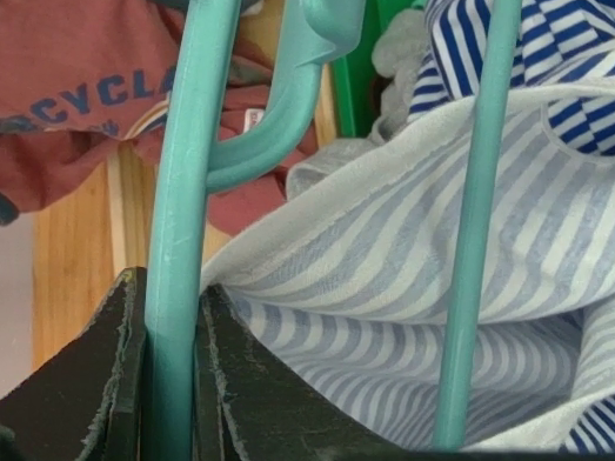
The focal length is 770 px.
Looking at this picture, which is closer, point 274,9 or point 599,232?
point 599,232

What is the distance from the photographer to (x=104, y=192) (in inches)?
29.87

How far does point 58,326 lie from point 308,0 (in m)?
0.717

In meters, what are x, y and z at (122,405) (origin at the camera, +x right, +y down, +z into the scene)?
(-0.021, 0.020, 0.085)

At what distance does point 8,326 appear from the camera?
78.9 centimetres

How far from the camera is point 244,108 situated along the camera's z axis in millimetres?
578

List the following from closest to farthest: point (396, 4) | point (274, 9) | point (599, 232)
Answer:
point (599, 232)
point (396, 4)
point (274, 9)

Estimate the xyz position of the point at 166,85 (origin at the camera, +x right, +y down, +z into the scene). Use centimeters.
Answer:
(-9.8, -10.0, 51.6)

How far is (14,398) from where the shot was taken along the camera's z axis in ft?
0.267

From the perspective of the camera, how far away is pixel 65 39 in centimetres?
44.4

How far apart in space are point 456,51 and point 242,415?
1.106 feet

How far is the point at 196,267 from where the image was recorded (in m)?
0.118

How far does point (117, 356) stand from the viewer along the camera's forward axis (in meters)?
0.097

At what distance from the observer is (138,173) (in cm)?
69.7

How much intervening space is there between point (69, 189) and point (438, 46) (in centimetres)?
36.2

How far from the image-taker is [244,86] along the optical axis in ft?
1.952

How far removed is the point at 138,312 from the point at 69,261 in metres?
0.705

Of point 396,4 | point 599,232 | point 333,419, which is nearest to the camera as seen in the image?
point 333,419

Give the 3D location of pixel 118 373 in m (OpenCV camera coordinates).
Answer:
(-0.023, 0.018, 0.092)

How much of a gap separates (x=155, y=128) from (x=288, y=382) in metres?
0.505

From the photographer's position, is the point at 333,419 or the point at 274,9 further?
the point at 274,9
